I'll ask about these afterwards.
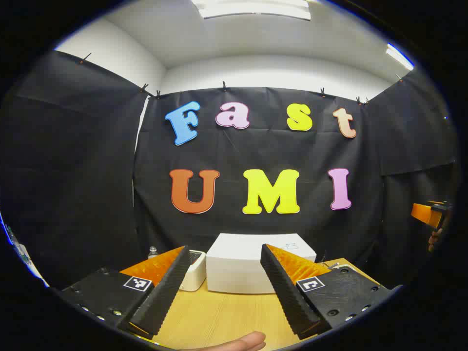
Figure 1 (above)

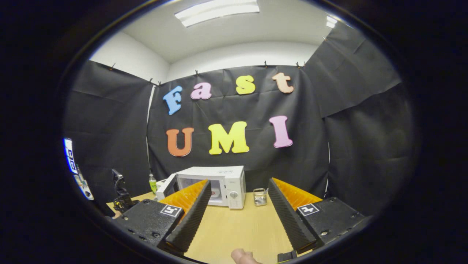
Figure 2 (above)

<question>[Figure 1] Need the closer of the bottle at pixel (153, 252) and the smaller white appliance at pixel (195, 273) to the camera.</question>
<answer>The smaller white appliance.</answer>
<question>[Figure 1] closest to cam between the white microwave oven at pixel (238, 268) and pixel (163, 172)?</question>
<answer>The white microwave oven at pixel (238, 268).</answer>
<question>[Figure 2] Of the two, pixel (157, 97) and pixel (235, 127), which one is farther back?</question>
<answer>Pixel (157, 97).</answer>
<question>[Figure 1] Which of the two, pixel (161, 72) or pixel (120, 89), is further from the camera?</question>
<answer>Pixel (161, 72).</answer>
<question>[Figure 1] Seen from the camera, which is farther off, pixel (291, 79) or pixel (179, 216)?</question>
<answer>Pixel (291, 79).</answer>
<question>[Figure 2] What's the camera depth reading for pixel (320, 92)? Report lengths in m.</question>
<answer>0.841 m.</answer>
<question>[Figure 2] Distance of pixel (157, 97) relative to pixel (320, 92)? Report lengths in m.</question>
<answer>1.854 m.</answer>
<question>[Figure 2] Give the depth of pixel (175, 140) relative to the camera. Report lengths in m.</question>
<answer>1.090 m.</answer>
